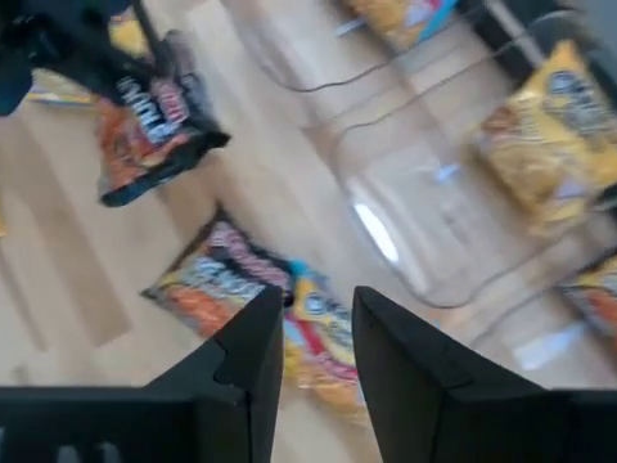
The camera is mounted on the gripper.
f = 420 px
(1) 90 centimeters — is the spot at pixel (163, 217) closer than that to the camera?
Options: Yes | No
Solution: Yes
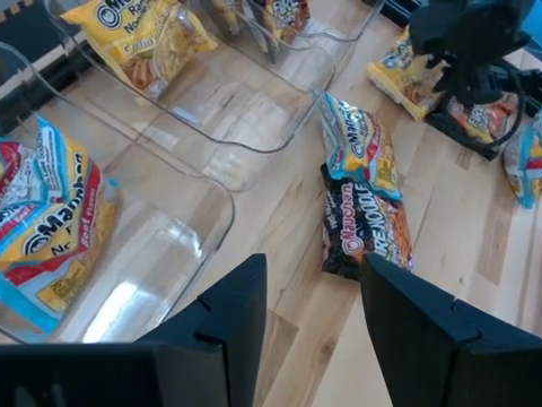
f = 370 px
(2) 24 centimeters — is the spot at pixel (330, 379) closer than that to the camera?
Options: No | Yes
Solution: No
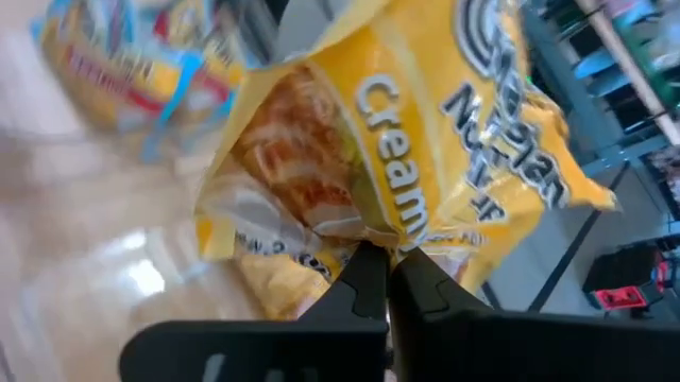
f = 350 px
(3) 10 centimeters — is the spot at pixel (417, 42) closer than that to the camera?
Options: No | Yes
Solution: Yes
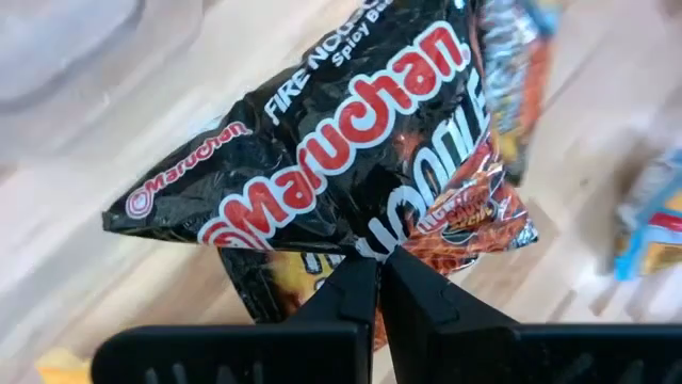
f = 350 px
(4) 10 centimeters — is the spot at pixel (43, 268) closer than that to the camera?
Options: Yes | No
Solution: No
